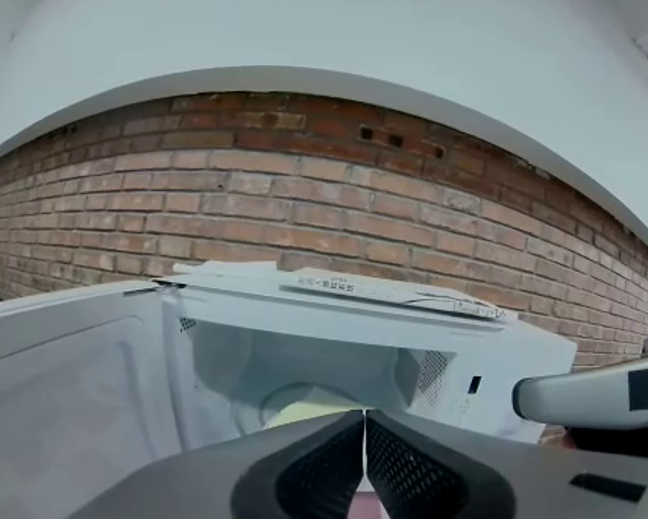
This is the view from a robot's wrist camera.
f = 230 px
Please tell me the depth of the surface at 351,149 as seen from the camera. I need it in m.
Around 0.556m

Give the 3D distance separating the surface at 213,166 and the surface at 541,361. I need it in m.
Around 0.744m

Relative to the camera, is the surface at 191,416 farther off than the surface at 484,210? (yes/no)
No

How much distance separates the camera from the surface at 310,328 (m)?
Around 0.193m

